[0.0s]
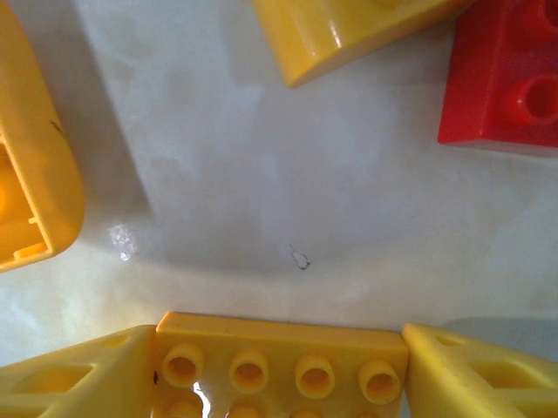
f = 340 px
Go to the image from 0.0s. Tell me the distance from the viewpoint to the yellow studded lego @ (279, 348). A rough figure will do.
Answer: 8 cm.
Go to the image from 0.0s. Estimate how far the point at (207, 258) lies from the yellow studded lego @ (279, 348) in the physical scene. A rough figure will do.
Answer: 3 cm.
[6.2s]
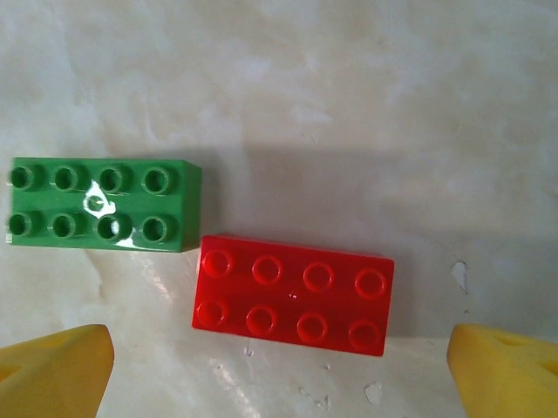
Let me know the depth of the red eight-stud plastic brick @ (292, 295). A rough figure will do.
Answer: 11 cm.
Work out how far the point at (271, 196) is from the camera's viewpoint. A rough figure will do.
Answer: 13 cm.
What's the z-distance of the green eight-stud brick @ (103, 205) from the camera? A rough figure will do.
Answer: 12 cm.
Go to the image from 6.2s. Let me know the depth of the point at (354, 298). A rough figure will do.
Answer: 11 cm.
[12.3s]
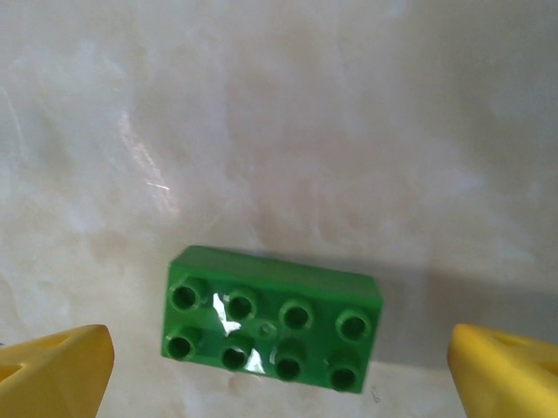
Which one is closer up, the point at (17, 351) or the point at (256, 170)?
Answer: The point at (17, 351).
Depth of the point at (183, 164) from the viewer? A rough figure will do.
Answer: 11 cm.
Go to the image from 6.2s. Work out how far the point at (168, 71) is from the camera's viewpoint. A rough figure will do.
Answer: 14 cm.
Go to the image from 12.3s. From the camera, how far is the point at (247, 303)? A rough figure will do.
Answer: 10 cm.
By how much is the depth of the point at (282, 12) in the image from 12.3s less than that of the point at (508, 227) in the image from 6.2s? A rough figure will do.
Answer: 2 cm.
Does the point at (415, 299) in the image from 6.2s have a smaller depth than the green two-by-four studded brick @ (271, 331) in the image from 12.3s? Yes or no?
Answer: No.
